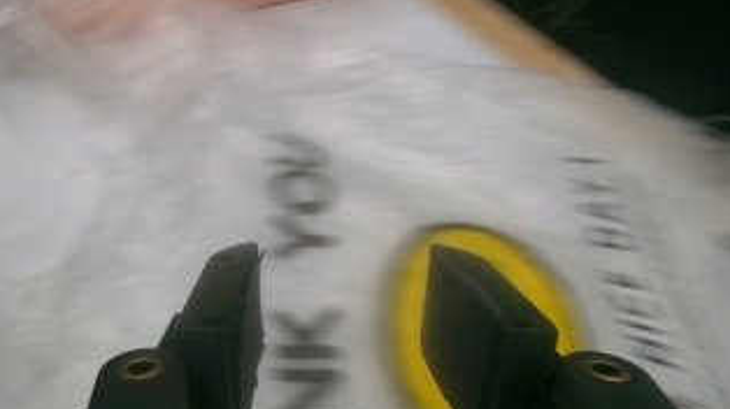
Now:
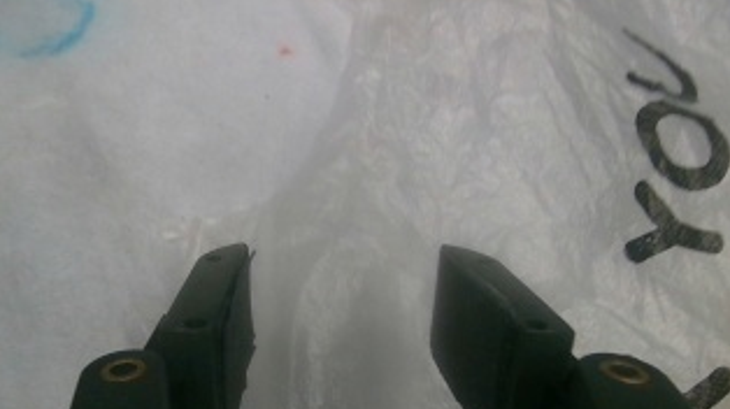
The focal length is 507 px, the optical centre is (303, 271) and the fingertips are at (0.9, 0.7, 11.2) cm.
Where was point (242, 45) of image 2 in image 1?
[45, 173]
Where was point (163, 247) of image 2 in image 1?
out of view
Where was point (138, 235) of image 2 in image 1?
out of view
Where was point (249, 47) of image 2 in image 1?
[50, 174]
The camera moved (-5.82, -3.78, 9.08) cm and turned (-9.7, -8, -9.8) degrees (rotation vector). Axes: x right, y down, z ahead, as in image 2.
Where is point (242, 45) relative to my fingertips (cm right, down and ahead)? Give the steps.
Same point in image 1: (45, 173)
Lens distortion: small
With the camera's turn undone = (45, 173) rotated by (9.7, 8, 9.8) degrees = (144, 51)
Parallax in x = 144 - 242 = -98 px
Pixels from centre = 144 - 303 = -159 px
Depth = (focal length × move right - pixels from centre × move ahead) / parallax = (507 × (-5.82) - (-159) × 9.08) / (-98) = (-2950.74 - (-1443.72)) / (-98) = -1507.02 / (-98) = 15.4 cm
Right of the camera = (x - centre x) × depth / focal length = (242 - 303) × 15.4 / 507 = -1.9 cm
Down from the camera = (y - centre y) × depth / focal length = (45 - 271) × 15.4 / 507 = -6.9 cm
Offset = (right, down, depth) - fingertips = (-1.9, -6.9, 15.4) - (0.9, 0.7, 11.2) = (-2.8, -7.6, 4.2) cm
Between the fingers? no
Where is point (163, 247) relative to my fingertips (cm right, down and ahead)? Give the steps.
Same point in image 1: out of view, so can't triangulate
Depth by eye ≈ 13.1 cm
Right of the camera = (x - centre x) × depth / focal length = (163 - 303) × 13.1 / 507 = -3.6 cm
Down from the camera = (y - centre y) × depth / focal length = (247 - 271) × 13.1 / 507 = -0.6 cm
Offset = (right, down, depth) - fingertips = (-3.6, -0.6, 13.1) - (0.9, 0.7, 11.2) = (-4.5, -1.3, 1.9) cm
Between the fingers? no
